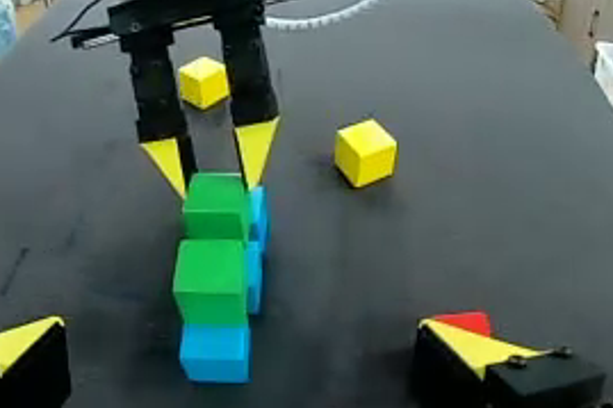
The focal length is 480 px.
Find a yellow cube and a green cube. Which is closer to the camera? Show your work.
Yellow cube: pixel (365, 153), depth ≈ 30.7 cm
Green cube: pixel (208, 288), depth ≈ 20.6 cm
Comparison: 20.6 < 30.7
Closer to the camera: green cube
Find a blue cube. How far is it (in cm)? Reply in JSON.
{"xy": [213, 352], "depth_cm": 21.0}
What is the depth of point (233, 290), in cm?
20.5
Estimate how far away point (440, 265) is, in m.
0.27
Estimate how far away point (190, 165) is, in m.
0.27
